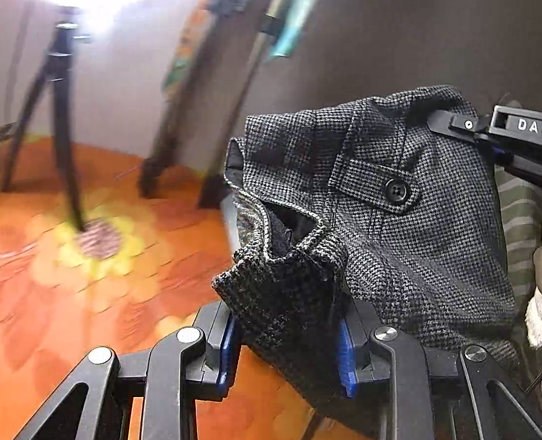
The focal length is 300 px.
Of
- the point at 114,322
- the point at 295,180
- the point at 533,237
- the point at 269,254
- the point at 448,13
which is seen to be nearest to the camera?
the point at 269,254

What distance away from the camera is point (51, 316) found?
197 mm

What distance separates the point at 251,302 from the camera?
10.7cm

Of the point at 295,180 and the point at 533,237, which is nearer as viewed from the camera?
the point at 295,180

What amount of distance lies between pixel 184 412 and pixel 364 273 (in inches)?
4.06

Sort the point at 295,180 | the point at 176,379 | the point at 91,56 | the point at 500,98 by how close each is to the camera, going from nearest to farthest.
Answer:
the point at 176,379 < the point at 295,180 < the point at 91,56 < the point at 500,98

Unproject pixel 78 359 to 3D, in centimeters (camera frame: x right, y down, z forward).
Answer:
(-15.5, 11.3, 18.6)

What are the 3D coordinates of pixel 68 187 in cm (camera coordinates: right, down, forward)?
(-20.2, -2.9, 24.9)

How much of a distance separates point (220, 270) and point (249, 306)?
231mm

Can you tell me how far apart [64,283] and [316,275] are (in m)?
0.242

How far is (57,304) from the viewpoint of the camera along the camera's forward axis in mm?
208

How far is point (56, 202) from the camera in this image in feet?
0.931

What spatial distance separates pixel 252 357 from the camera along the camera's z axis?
264 mm

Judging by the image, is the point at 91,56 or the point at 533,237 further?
the point at 533,237

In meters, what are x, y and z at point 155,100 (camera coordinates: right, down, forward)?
(-0.161, -0.160, 0.367)

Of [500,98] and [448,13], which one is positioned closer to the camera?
[448,13]

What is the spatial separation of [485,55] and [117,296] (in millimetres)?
701

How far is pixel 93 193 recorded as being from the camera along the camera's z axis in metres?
0.323

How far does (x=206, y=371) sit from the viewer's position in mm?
75

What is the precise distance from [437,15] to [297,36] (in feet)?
0.994

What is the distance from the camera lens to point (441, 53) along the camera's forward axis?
40.2 centimetres

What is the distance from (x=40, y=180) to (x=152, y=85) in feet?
0.633

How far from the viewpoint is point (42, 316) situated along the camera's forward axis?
0.192 m
